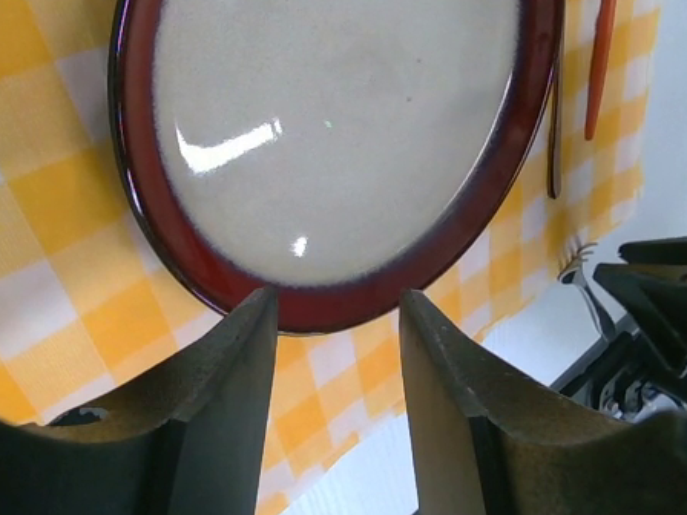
- How far are point (328, 373) and point (131, 252) from each other? Use millimetres. Digits only.
= 126
- am i right that point (328, 373) is further from camera than point (3, 405)
Reply YES or NO.
= YES
- Find the depth of point (94, 144). Use millimetres. Digits only.
= 179
- Find the distance between point (258, 508) and the camera. Use millimetres. Digits only.
= 301
- Depth estimate for point (686, 62), please. Use millimetres. Digits only.
= 410
- What's the distance to point (201, 272) from the camera position? Use millimetres. Digits only.
= 202
